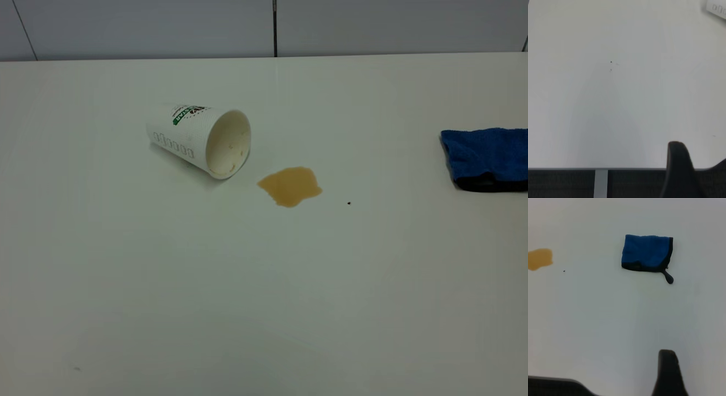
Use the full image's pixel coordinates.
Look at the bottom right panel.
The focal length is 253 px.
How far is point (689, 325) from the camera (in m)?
0.520
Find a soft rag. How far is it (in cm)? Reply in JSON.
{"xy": [647, 252], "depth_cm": 60.9}
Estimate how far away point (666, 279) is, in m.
0.581
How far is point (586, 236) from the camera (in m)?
0.652
